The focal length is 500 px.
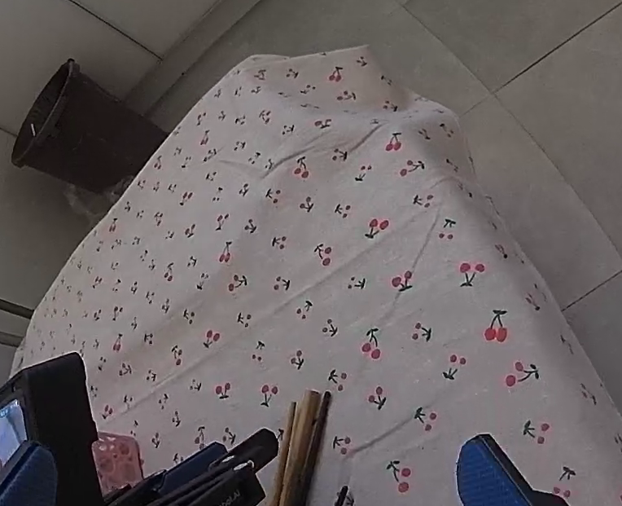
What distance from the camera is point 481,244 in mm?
275

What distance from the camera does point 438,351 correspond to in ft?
0.86

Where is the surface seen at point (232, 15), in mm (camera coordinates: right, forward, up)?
(-177, 1120, 585)

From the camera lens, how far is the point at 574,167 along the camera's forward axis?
517 millimetres

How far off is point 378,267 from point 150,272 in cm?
24.3

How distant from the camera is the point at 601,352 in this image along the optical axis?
430 mm

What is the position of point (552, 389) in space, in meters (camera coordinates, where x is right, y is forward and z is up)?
(0.118, 0.216, -0.062)

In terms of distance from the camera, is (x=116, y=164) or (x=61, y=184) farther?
(x=61, y=184)

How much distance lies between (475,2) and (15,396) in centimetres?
80.2

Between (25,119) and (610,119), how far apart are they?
125.9cm

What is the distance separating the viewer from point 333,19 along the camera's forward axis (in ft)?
3.00

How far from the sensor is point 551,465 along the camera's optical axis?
0.20m

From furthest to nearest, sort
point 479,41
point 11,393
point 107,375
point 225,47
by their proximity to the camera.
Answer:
1. point 225,47
2. point 479,41
3. point 107,375
4. point 11,393

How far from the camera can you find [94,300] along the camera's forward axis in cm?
50.9

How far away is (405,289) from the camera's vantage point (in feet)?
0.95

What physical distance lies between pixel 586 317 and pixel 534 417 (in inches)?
11.61

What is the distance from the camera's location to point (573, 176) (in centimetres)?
51.5

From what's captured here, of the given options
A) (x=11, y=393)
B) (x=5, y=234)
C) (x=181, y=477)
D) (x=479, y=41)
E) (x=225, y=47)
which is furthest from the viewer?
(x=225, y=47)

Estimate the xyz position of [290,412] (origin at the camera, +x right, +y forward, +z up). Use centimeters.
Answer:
(-1.2, 29.6, -9.7)

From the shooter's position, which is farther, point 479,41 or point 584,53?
point 479,41

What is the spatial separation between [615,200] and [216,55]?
0.97m

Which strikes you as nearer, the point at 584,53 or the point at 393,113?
the point at 393,113

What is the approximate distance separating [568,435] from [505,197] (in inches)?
15.93
